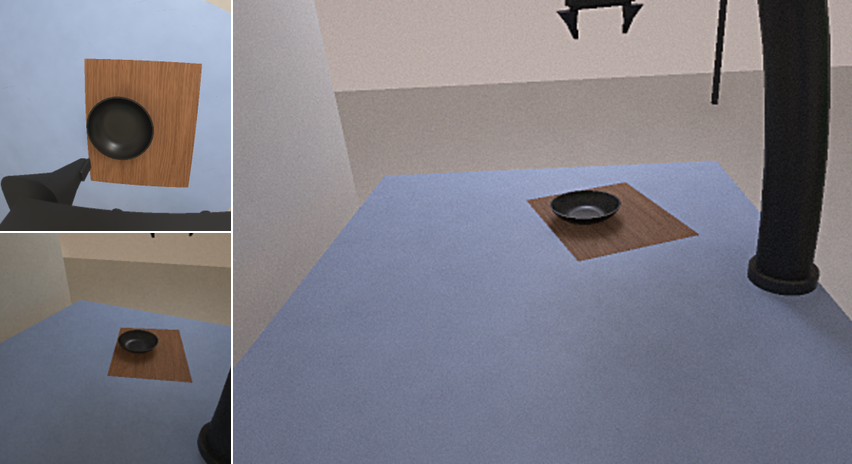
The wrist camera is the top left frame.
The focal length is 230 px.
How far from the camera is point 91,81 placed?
428mm

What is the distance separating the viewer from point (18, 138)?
50.7 centimetres

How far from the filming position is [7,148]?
20.72 inches

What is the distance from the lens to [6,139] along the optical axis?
1.697ft

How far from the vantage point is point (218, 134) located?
0.414 m

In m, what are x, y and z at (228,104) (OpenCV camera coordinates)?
(0.207, -0.018, 0.391)

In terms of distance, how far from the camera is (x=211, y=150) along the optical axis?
1.404 feet

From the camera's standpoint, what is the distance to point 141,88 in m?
0.413

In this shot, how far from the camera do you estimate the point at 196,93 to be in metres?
0.397

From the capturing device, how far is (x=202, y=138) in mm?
422
